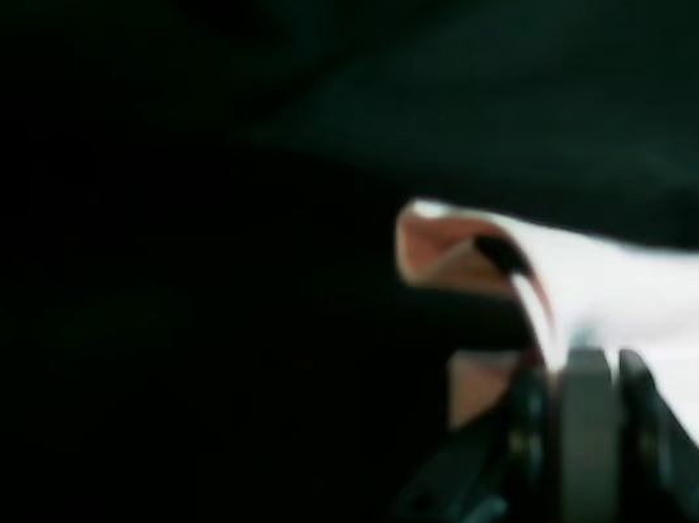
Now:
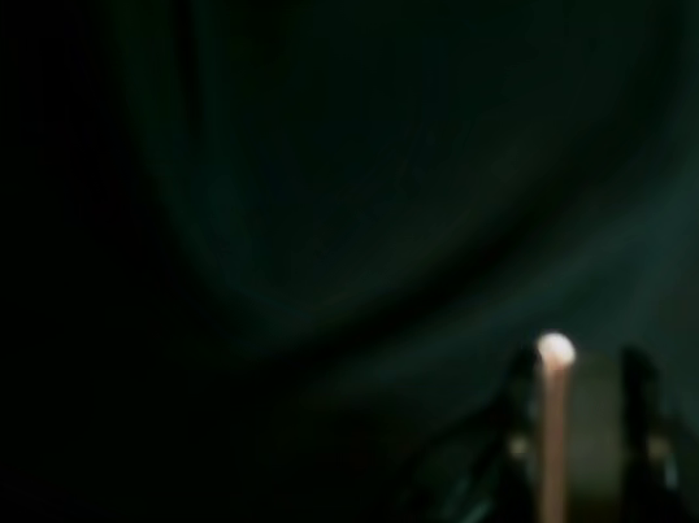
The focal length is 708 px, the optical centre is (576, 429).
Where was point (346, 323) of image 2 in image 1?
[350, 7]
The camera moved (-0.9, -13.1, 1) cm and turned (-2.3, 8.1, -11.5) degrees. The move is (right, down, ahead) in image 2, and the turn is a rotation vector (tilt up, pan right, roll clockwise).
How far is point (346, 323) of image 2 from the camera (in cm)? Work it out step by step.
Same point in image 1: (350, 7)
Lens distortion: small
With the camera's turn undone = (350, 7) rotated by (2.3, -8.1, 11.5) degrees = (328, -105)
Disparity in y = -105 - 323 = -428 px
Pixels from centre = -105 - 429 = -534 px
Depth = (focal length * move down - pixels from centre * move ahead) / disparity = (708 * (-13.1) - (-534) * 1) / (-428) = (-9274.8 - (-534)) / (-428) = -8740.8 / (-428) = 20.4 cm
